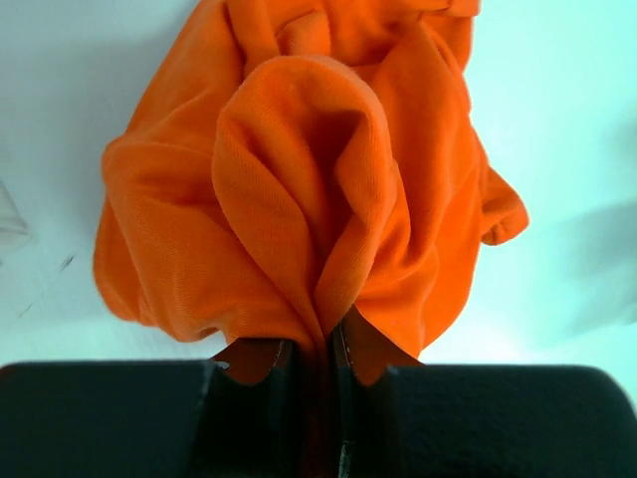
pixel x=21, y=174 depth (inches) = 7.0
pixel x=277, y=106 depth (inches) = 4.4
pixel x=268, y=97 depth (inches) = 4.3
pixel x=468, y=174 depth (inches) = 7.6
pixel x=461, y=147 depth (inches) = 7.2
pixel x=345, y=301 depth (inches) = 4.1
